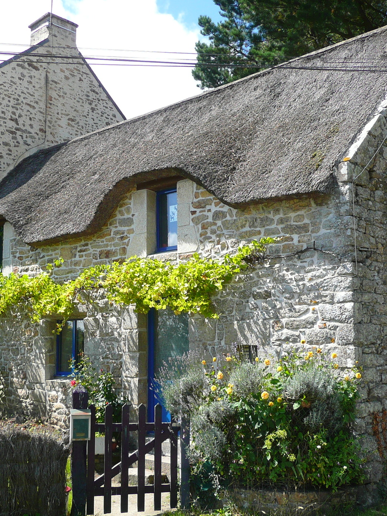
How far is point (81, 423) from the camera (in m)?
5.637
